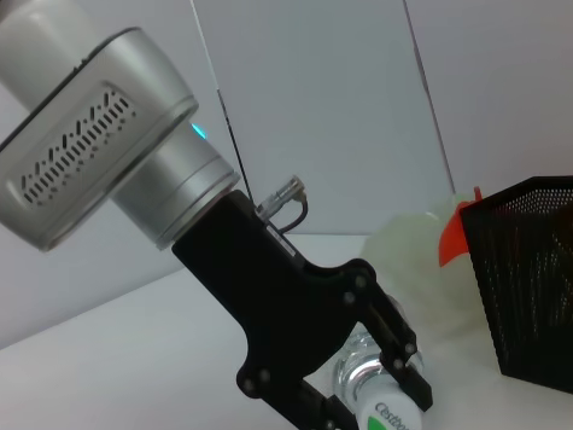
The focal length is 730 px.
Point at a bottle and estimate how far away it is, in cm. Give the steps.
Position in the image: (392, 422)
Endpoints: (349, 408), (393, 378)
Apparent size = √((393 − 349)² + (408 − 378)²) = 53 px
True size ≈ 2.8 cm
Distance from the camera = focal length × true size / apparent size = 730 × 2.8 / 53 = 38.6 cm
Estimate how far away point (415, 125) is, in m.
0.797
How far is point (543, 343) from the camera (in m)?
0.426
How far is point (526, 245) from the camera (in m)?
0.414
